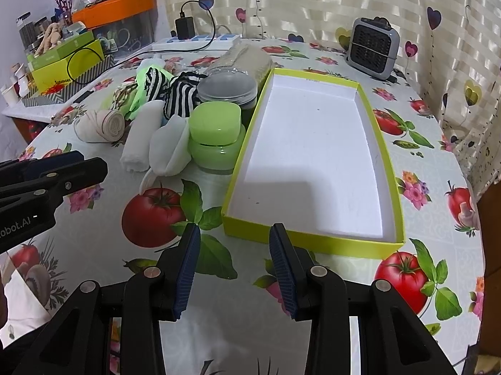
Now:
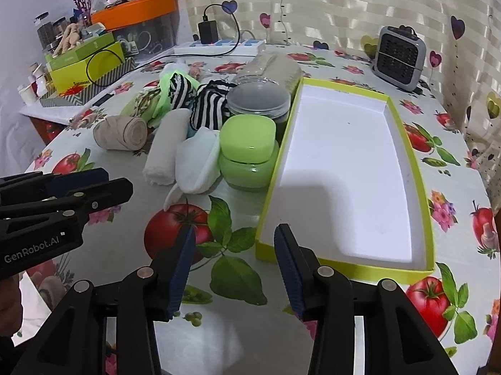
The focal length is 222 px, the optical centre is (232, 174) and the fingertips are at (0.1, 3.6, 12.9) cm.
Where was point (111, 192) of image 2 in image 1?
[84, 172]
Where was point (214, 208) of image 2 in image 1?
[187, 190]
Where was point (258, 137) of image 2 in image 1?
[224, 121]
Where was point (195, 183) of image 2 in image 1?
[166, 166]
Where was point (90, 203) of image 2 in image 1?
[63, 184]
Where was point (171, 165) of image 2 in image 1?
[146, 151]
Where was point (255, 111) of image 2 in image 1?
[224, 98]
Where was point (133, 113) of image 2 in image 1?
[111, 107]
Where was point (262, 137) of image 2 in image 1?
[228, 121]
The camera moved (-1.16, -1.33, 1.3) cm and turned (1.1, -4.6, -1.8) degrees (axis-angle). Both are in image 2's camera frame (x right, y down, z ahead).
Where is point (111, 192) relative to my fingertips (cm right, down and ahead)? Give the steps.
In image 1: (84, 172)
Lens distortion: too large to triangulate
Depth: about 13.7 cm
Right of the camera: about -8.5 cm
Down from the camera: about 1.3 cm
Offset = (right, down, depth) - fingertips = (-8.5, 1.3, 13.7) - (0.1, 3.6, 12.9) = (-8.6, -2.3, 0.8) cm
Between the fingers? no
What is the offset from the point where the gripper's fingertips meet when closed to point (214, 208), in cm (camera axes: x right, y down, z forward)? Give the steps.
In image 1: (187, 190)
Lens distortion: small
Without the rotation = (187, 190) rotated by (-1.1, 4.6, 1.8) degrees = (205, 193)
Disparity in y = 193 - 208 = -15 px
Pixels from centre = 193 - 174 = 19 px
Depth = (focal length * move down - pixels from centre * move ahead) / disparity = (222 * (-1.33) - 19 * 1.3) / (-15) = (-295.26 - 24.7) / (-15) = -319.96 / (-15) = 21.3 cm
Right of the camera = (x - centre x) * depth / focal length = (214 - 232) * 21.3 / 222 = -1.7 cm
Down from the camera = (y - centre y) * depth / focal length = (208 - 174) * 21.3 / 222 = 3.3 cm
Offset = (right, down, depth) - fingertips = (-1.7, 3.3, 21.3) - (0.1, 3.6, 12.9) = (-1.8, -0.3, 8.4) cm
Between the fingers? no
